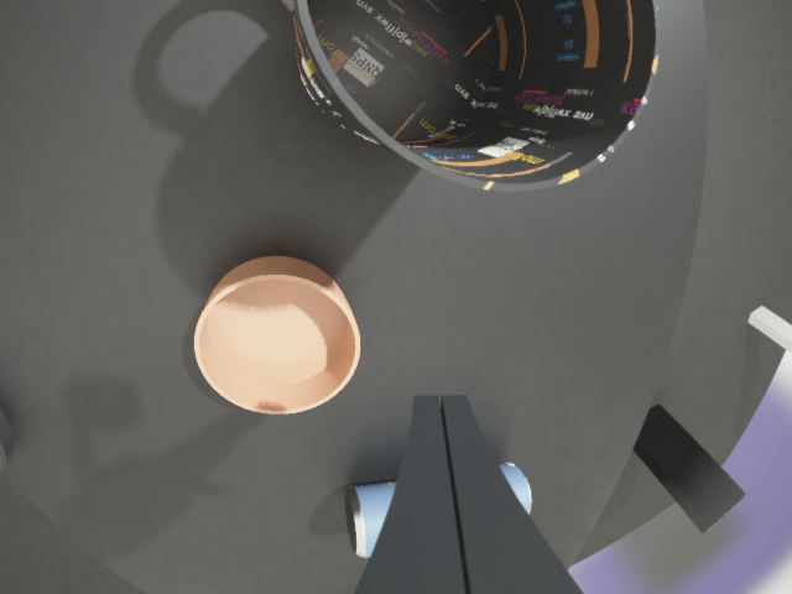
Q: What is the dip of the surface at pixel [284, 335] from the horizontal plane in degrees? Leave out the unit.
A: 0
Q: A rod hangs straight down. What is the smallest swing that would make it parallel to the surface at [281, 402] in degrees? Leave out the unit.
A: 1
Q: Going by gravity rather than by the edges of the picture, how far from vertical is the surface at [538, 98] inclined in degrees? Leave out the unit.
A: 1
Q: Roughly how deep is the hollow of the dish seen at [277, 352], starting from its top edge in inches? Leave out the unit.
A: 0.8
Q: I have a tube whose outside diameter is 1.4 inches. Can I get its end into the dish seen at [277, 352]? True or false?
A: True.
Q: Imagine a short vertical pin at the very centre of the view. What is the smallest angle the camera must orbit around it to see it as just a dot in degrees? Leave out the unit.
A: 31
